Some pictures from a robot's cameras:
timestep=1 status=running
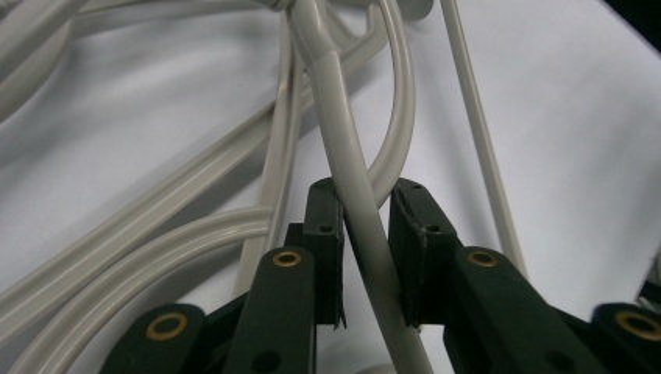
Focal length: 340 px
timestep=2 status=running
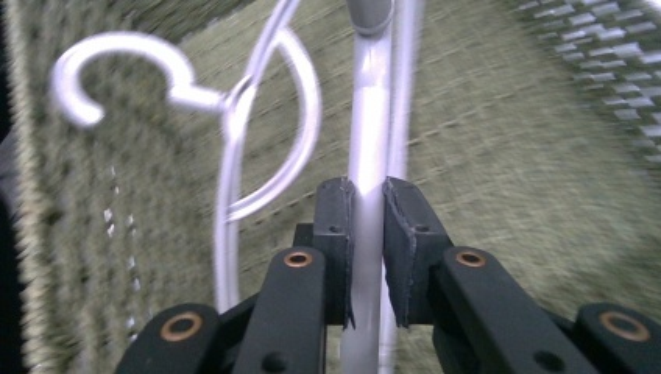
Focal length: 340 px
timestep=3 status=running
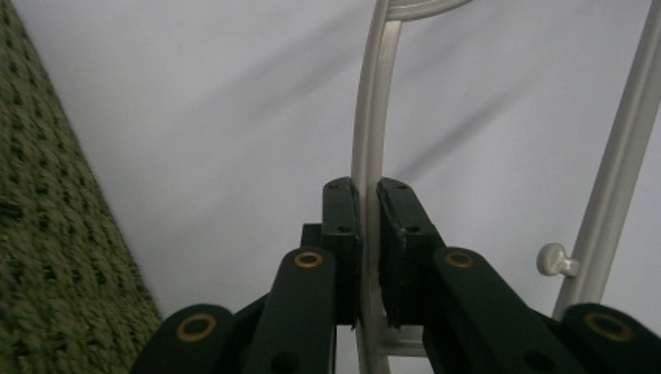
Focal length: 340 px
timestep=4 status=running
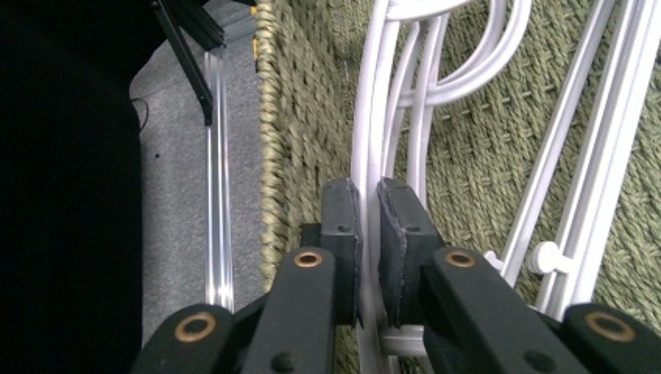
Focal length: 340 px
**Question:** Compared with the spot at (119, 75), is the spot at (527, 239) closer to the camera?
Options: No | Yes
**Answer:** Yes

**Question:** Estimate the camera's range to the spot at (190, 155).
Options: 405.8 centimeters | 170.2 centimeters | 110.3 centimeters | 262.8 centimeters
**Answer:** 110.3 centimeters

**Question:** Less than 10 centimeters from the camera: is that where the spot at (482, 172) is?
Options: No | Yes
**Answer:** No

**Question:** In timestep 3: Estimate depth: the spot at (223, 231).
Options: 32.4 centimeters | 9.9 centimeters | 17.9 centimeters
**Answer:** 17.9 centimeters

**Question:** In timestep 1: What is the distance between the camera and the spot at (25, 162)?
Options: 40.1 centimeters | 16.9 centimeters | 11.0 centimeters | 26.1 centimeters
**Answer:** 11.0 centimeters

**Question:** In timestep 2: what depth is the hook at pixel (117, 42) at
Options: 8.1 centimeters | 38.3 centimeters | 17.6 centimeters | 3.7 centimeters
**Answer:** 17.6 centimeters

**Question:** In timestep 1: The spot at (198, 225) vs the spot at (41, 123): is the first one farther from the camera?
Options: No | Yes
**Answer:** No

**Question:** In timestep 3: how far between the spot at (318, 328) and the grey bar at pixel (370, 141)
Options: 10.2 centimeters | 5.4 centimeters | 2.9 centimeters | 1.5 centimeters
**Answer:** 5.4 centimeters

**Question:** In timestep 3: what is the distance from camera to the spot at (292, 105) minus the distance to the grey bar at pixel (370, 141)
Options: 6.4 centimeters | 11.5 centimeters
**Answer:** 11.5 centimeters

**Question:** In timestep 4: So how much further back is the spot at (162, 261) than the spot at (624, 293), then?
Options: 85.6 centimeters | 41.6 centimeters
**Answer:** 85.6 centimeters

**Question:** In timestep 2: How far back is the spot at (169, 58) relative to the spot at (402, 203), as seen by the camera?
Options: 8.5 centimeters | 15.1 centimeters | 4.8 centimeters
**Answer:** 8.5 centimeters

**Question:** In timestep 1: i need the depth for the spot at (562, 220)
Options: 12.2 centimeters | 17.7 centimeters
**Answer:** 17.7 centimeters

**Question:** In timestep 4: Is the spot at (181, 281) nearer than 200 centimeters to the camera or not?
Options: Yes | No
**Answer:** Yes

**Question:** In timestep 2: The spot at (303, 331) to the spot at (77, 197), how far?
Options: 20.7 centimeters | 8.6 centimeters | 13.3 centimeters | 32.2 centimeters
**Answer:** 13.3 centimeters

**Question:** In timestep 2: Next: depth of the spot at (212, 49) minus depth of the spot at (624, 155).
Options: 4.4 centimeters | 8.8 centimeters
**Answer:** 8.8 centimeters

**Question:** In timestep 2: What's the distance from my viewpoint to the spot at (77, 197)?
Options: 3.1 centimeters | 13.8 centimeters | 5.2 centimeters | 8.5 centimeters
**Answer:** 13.8 centimeters

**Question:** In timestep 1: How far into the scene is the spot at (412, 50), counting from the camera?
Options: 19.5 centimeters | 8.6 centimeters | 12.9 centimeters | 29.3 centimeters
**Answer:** 19.5 centimeters

